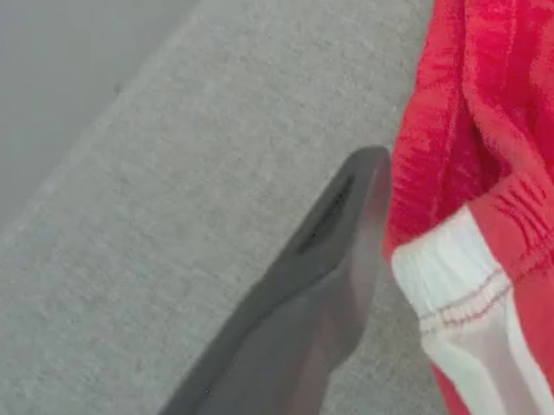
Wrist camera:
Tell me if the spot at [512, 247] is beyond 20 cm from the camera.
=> no
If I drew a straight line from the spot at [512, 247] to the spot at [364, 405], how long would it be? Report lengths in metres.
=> 0.089 m
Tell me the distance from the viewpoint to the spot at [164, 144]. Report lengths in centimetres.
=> 24.0 cm
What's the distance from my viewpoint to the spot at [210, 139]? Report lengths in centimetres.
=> 23.4 cm
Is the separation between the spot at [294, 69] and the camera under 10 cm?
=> no
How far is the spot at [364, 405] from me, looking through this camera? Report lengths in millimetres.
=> 192 mm
